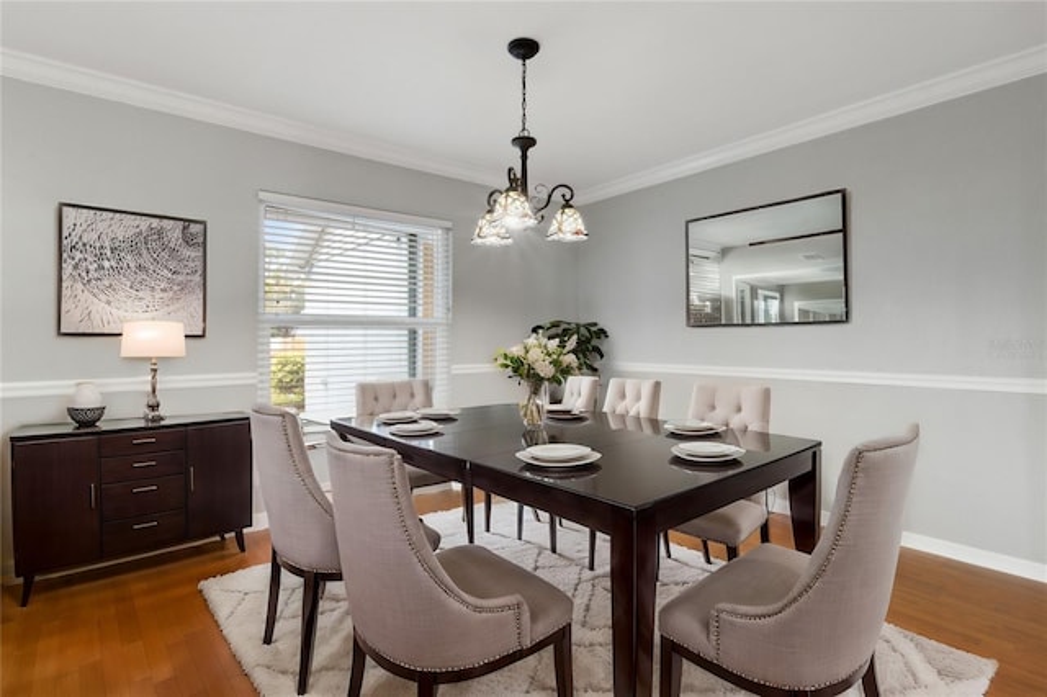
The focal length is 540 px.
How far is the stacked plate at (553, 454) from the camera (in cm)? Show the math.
Opposite edges: (515, 455), (601, 455)
True size ≈ 29.6 cm
Size in pixels = 601 - 515 = 86 px
Distance from the camera = focal length * true size / size in pixels = 540 * 29.6 / 86 = 185.9 cm
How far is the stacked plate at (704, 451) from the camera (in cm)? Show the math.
Opposite edges: (671, 451), (745, 453)
True size ≈ 26.4 cm
Size in pixels = sqrt((745 - 671)^2 + (453 - 451)^2) = 74 px
Distance from the camera = focal length * true size / size in pixels = 540 * 26.4 / 74 = 192.6 cm
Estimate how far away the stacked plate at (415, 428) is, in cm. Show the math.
Opposite edges: (389, 431), (441, 426)
True size ≈ 24.0 cm
Size in pixels = sqrt((441 - 389)^2 + (431 - 426)^2) = 52 px
Distance from the camera = focal length * true size / size in pixels = 540 * 24.0 / 52 = 249.2 cm
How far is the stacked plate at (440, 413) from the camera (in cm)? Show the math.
Opposite edges: (416, 412), (458, 416)
True size ≈ 22.9 cm
Size in pixels = sqrt((458 - 416)^2 + (416 - 412)^2) = 42 px
Distance from the camera = focal length * true size / size in pixels = 540 * 22.9 / 42 = 294.4 cm
